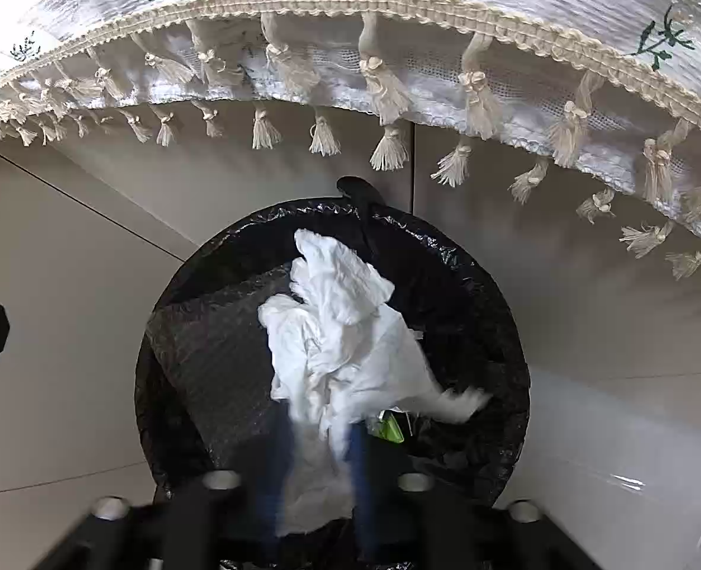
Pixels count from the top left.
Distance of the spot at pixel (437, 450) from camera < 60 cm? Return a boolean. True
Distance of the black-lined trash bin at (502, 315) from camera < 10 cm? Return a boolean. False
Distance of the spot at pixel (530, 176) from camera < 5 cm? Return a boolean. False
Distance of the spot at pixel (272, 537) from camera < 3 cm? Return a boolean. False
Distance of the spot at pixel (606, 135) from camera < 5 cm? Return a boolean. False
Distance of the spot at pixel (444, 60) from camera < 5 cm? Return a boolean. False
